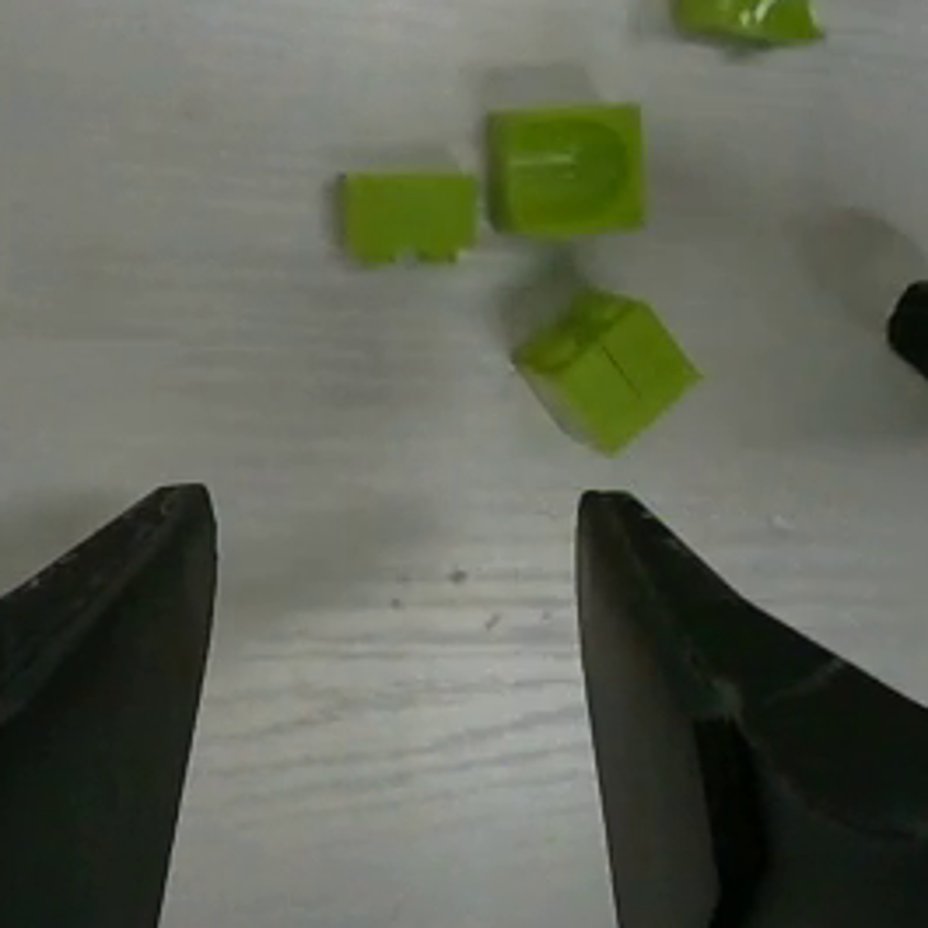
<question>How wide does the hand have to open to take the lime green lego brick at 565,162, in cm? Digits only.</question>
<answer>1.9</answer>
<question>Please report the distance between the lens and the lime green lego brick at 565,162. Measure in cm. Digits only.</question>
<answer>17.2</answer>
